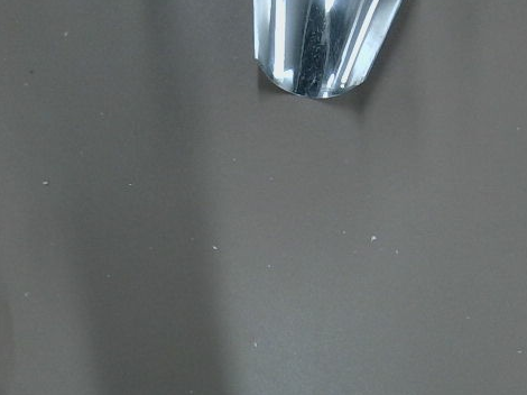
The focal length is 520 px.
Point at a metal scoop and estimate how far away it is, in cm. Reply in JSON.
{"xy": [326, 6], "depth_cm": 30.2}
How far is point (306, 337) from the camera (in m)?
0.340
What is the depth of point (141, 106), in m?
0.333
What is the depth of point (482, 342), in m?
0.337
